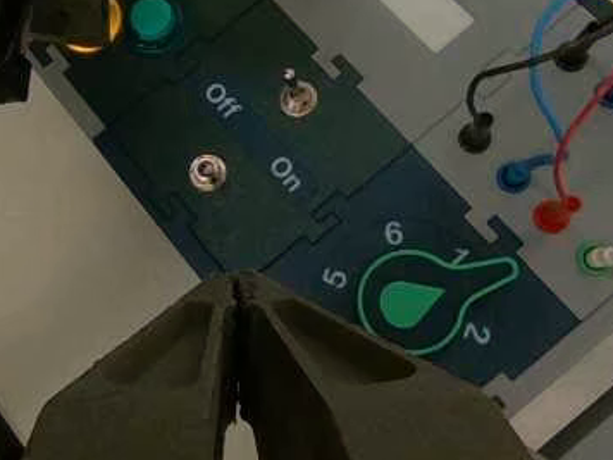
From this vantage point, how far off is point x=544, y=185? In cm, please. 33 centimetres
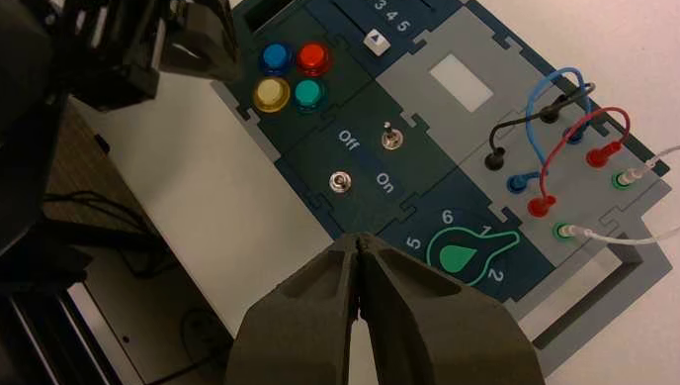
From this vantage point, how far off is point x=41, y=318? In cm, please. 39 centimetres
